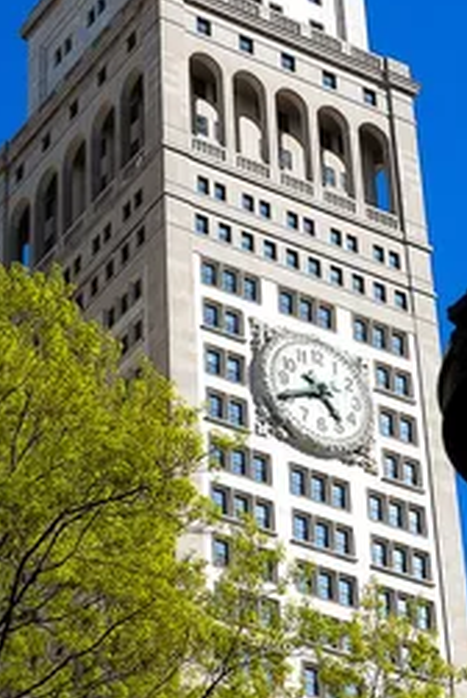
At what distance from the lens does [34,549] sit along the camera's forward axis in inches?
846

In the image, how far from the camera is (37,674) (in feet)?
72.4

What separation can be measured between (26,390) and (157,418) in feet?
6.69

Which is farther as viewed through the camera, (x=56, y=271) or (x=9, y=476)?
(x=56, y=271)

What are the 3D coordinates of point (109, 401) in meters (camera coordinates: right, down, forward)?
(-1.44, 0.62, 24.42)

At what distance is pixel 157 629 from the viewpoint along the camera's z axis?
22177mm

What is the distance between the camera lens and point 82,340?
24.3m

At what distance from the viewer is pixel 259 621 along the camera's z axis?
24.4 m

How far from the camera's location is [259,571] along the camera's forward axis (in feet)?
80.4

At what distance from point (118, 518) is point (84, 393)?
1400mm

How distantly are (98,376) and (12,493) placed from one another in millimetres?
3268

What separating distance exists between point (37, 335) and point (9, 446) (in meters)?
2.55

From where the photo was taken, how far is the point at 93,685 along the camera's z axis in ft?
71.4

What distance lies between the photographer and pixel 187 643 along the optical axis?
22588 millimetres

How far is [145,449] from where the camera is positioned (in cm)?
2303

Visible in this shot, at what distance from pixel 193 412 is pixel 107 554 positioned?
375 centimetres

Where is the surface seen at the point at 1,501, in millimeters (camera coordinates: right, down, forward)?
(-2368, 1561, 21400)

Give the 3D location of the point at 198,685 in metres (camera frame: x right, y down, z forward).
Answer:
(-0.38, 3.67, 22.77)

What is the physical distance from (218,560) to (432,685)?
5527 centimetres

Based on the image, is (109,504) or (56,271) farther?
(56,271)

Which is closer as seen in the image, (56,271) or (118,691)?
(118,691)
